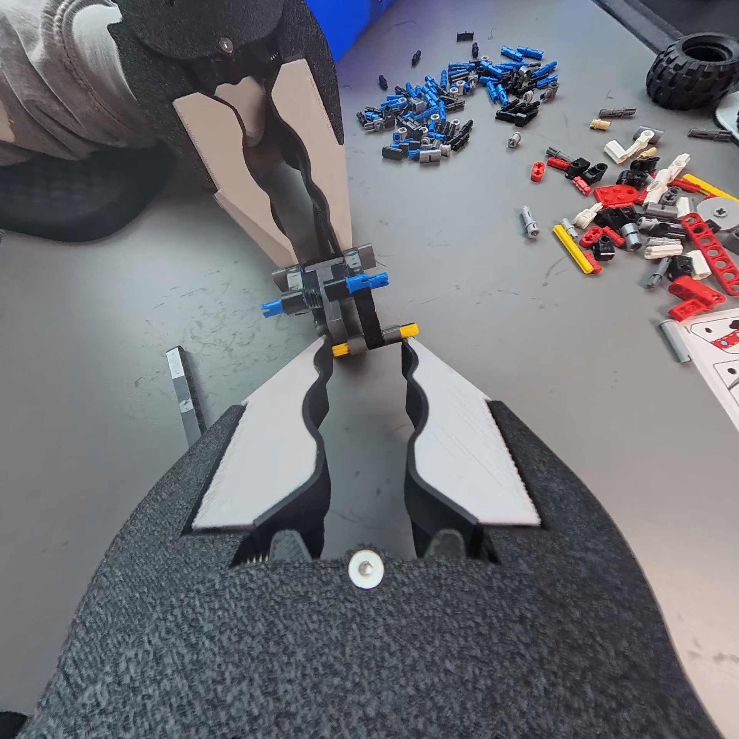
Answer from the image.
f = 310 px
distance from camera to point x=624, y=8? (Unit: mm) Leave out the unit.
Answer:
297
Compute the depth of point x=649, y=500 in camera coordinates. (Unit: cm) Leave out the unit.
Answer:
14.0
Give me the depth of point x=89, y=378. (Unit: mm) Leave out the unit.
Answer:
199
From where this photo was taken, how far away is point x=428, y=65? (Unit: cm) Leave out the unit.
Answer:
29.7
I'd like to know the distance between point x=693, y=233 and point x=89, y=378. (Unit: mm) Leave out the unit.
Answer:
381
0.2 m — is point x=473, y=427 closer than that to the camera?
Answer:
Yes.
